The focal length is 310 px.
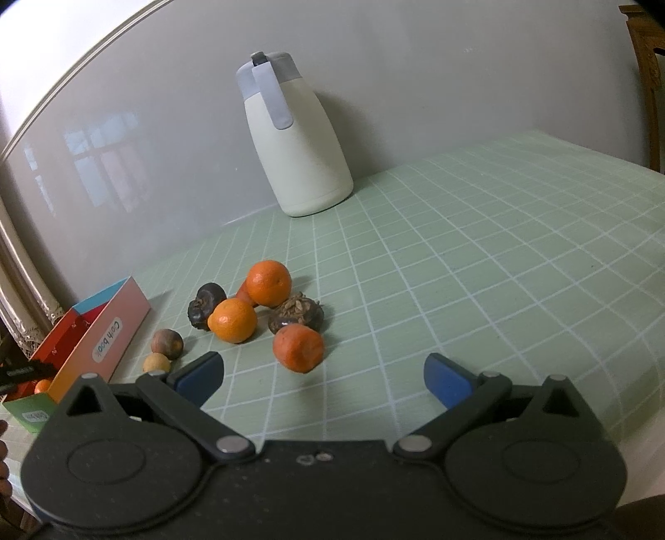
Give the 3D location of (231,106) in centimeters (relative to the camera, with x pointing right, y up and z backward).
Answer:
(-17.9, 33.8, -50.2)

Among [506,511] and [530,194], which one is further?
[530,194]

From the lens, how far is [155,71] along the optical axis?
447 mm

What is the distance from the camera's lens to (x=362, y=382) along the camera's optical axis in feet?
0.588

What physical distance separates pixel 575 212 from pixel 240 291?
0.347 metres

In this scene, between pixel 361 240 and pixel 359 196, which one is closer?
pixel 361 240

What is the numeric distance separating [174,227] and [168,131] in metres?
0.213

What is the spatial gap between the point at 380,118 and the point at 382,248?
0.350 meters

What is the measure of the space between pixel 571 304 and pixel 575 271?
0.126 feet

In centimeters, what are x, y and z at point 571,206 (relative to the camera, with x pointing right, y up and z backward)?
(25.4, 7.9, -23.7)

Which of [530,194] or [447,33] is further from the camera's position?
[447,33]

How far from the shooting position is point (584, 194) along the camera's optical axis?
9.58 inches

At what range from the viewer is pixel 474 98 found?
49.0 centimetres

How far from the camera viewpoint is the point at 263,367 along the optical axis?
224 mm

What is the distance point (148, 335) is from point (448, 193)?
1.408ft

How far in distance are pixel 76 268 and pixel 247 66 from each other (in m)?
0.710

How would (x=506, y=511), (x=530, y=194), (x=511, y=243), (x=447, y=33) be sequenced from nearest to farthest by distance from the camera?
1. (x=506, y=511)
2. (x=511, y=243)
3. (x=530, y=194)
4. (x=447, y=33)

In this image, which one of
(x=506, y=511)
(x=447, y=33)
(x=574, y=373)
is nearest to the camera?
(x=506, y=511)

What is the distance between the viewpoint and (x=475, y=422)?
0.064 m

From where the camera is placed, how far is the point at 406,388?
0.163 metres

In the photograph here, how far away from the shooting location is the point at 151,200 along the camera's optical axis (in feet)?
1.925

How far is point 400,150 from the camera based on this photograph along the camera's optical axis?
551mm

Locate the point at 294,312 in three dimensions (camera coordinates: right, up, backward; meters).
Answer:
(-0.023, -0.021, -0.228)
